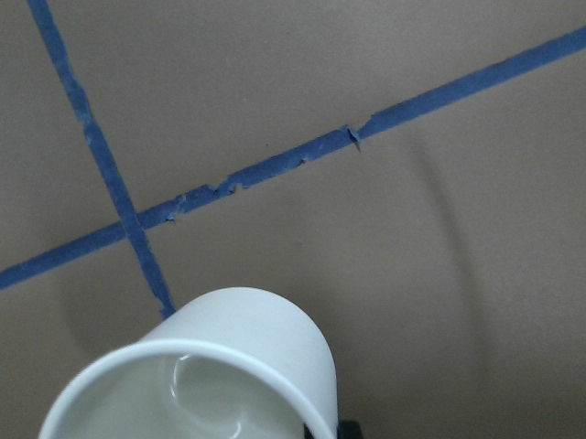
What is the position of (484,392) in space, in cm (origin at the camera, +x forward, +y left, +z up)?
(21.4, -9.7, -8.9)

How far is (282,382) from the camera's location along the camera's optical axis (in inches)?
5.43

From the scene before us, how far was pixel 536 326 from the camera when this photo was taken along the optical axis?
0.21m

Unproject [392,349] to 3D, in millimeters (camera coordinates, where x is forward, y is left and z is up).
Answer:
(217, -50, -68)

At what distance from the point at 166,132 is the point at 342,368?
6.04 inches

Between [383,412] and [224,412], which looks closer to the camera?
[224,412]

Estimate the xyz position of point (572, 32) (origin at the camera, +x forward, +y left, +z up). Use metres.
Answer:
(0.199, -0.132, 0.088)

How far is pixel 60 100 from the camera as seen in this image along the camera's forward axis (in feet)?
0.73

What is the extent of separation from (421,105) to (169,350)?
15.8 centimetres

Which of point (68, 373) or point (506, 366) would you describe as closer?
point (506, 366)

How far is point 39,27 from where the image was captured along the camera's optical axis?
222 millimetres

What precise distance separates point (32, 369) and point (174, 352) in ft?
0.46

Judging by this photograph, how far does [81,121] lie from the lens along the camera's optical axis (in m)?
0.22

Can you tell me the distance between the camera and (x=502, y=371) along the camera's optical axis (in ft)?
0.70

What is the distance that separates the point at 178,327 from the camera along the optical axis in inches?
6.34

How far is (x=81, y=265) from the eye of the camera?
9.04 inches

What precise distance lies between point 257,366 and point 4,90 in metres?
0.21

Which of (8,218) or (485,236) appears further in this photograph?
(8,218)

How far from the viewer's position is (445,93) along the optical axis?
8.12 inches

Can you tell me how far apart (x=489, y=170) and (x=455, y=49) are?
0.06 metres

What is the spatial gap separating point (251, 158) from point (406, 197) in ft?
0.26
